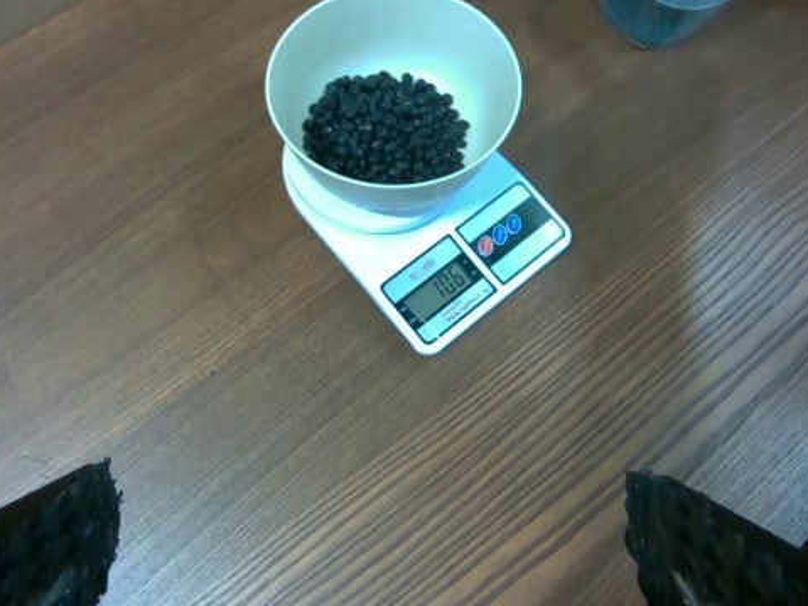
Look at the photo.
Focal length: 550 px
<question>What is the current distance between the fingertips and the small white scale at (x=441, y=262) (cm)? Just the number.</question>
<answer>31.4</answer>
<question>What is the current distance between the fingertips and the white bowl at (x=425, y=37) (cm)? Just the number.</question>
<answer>39.2</answer>
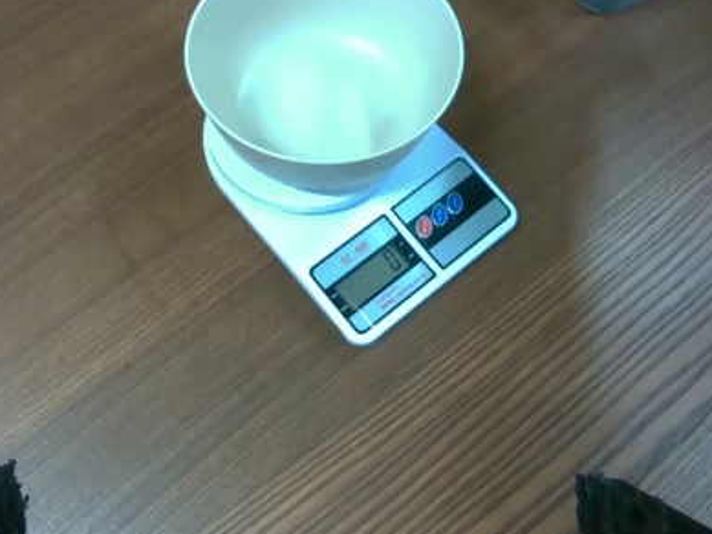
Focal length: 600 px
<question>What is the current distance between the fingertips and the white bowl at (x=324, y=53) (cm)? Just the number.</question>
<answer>38.7</answer>
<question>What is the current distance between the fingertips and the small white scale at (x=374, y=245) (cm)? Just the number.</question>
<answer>31.1</answer>
